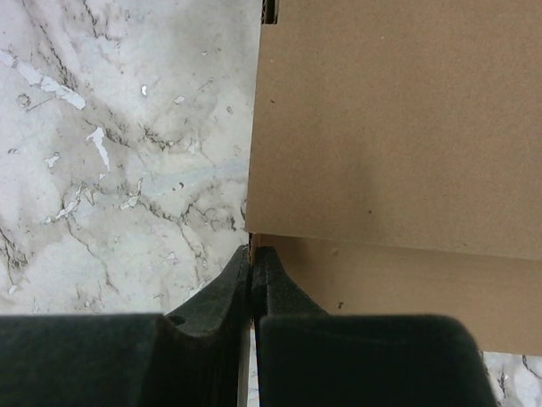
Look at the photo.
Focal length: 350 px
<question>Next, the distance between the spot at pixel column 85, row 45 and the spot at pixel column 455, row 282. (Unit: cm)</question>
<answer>19.8</answer>
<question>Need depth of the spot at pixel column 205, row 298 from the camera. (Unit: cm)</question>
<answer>8.9</answer>
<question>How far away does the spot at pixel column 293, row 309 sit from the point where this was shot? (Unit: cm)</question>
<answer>8.1</answer>
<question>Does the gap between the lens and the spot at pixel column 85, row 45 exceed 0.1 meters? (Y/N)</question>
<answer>Y</answer>
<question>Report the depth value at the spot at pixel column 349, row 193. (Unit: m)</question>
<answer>0.108</answer>
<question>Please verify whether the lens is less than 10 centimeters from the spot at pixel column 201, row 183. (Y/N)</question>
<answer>N</answer>
